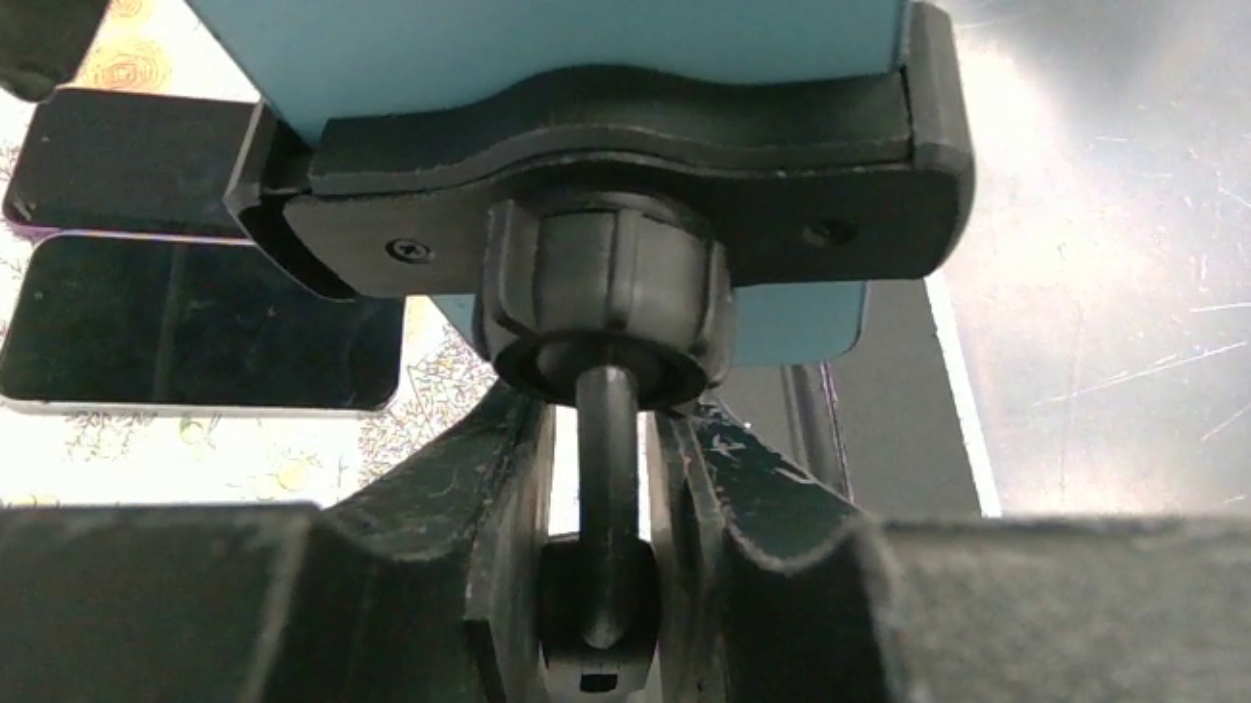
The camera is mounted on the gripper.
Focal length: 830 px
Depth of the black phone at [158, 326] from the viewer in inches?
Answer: 12.6 in
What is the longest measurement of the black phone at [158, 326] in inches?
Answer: 5.7 in
